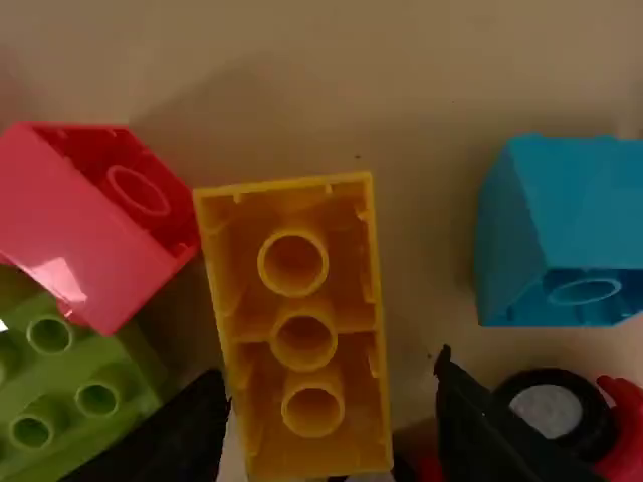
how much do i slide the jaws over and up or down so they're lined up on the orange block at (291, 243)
Left: 0.008 meters, up: 0.038 meters
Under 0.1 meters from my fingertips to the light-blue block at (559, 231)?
Yes
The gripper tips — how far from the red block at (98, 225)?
0.062 meters
